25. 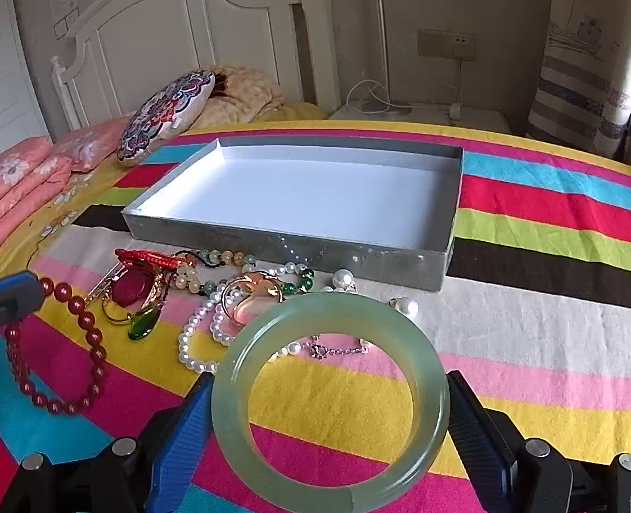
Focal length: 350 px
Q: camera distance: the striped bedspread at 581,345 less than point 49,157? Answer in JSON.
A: {"result": true}
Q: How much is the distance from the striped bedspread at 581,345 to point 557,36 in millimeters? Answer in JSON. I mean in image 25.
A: {"result_mm": 749}
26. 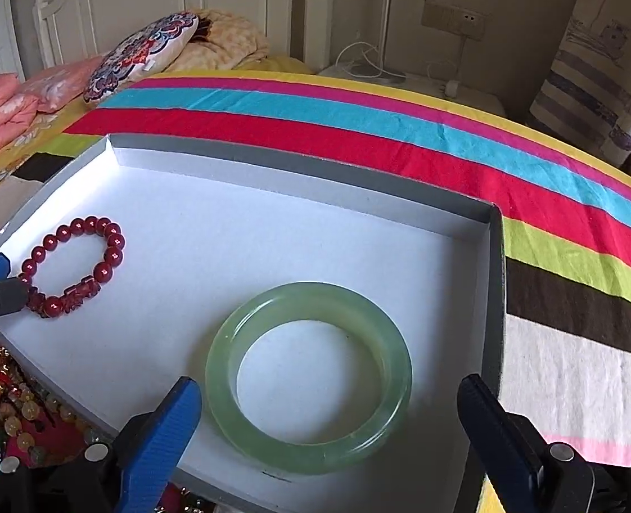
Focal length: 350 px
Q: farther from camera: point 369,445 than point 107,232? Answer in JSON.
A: {"result": false}
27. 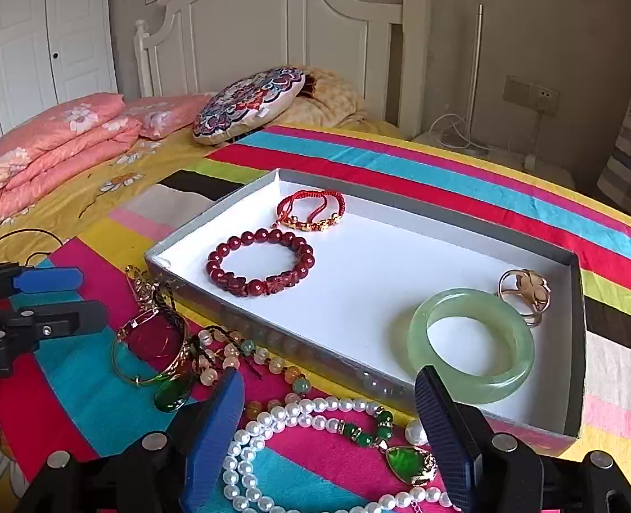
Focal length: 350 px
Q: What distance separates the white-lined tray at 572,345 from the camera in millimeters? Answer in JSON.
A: {"result_mm": 165}
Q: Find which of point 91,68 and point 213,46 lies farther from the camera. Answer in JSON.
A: {"result": "point 91,68"}
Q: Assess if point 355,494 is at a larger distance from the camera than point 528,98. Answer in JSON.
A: {"result": false}
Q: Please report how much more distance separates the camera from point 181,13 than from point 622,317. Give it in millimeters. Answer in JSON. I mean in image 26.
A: {"result_mm": 599}
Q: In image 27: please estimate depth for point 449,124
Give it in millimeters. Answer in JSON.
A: {"result_mm": 965}
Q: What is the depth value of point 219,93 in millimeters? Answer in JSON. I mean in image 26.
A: {"result_mm": 366}
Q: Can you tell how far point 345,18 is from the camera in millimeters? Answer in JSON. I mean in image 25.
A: {"result_mm": 897}
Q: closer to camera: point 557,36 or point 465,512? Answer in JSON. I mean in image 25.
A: {"result": "point 465,512"}
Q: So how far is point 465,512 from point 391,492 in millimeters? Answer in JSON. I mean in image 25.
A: {"result_mm": 67}
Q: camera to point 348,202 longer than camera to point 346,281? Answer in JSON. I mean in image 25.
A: {"result": true}
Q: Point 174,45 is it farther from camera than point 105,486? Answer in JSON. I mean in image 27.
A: {"result": true}
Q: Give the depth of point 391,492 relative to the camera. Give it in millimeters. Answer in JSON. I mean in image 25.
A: {"result_mm": 82}
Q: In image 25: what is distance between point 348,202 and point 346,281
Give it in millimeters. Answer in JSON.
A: {"result_mm": 106}
